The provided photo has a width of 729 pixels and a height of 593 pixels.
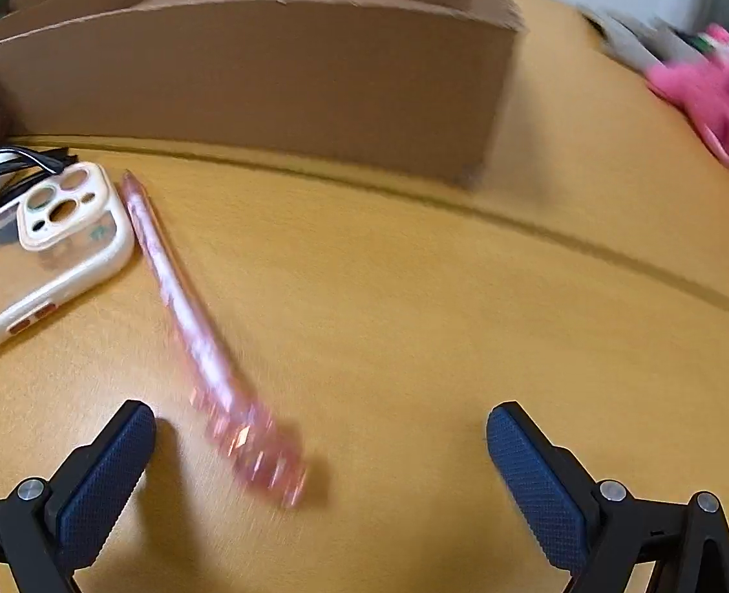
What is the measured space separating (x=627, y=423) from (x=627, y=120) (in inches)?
10.47

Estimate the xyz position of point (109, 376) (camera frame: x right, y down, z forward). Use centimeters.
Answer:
(-8.3, 2.7, 10.8)

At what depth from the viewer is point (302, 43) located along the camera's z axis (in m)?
0.119

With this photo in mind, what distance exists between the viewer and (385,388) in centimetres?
11.7

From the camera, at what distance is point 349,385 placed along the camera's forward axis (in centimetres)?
11.6

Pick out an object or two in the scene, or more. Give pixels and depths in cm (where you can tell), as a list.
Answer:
- glittery pink pen [199,335]: 11.3 cm
- clear phone case [5,283]

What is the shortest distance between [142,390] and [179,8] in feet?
0.453

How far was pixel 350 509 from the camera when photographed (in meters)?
0.096

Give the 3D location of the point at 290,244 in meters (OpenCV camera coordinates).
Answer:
(-0.027, -0.019, 0.144)

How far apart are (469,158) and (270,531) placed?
0.510 feet

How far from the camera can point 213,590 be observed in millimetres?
79

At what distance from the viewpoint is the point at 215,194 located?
15.6cm

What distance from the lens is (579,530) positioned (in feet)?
0.194

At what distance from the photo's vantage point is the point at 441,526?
95mm

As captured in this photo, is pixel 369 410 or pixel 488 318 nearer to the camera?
pixel 369 410

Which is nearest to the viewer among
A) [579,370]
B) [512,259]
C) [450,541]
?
[450,541]

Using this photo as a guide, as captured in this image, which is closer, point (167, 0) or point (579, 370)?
point (579, 370)

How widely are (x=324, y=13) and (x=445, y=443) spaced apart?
14.2 centimetres
